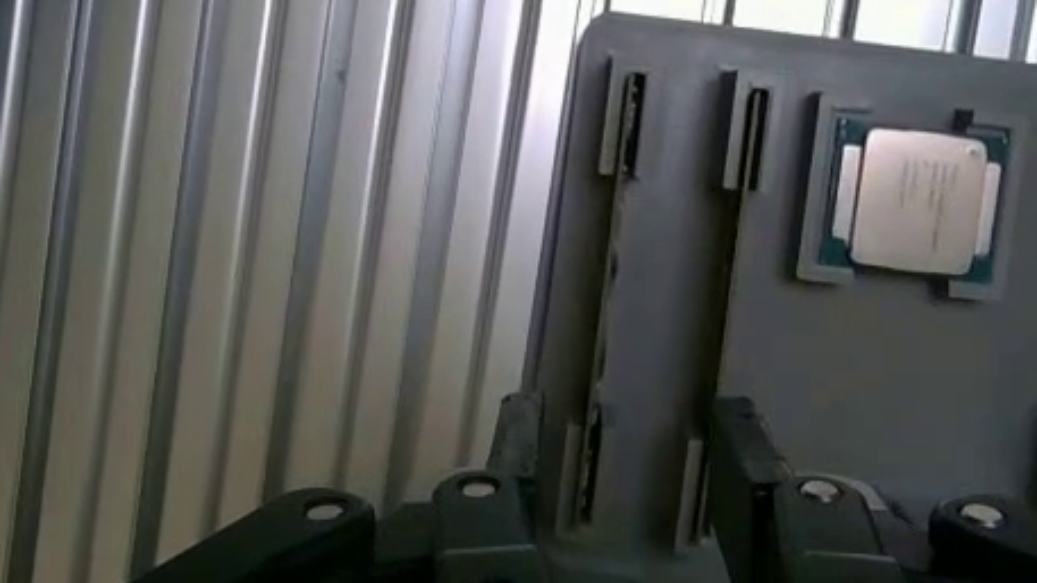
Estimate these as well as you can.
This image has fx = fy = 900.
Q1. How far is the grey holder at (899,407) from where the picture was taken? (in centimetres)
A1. Approximately 28.4 centimetres.

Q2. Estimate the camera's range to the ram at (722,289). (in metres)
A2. Depth: 0.281 metres.

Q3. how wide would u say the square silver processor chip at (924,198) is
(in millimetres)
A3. Roughly 37 millimetres.

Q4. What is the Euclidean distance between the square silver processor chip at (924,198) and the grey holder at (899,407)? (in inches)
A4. Straight line: 2.7 inches.

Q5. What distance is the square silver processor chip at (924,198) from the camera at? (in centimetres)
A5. Roughly 26.8 centimetres.

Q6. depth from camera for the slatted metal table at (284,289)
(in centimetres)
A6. Approximately 28.8 centimetres.

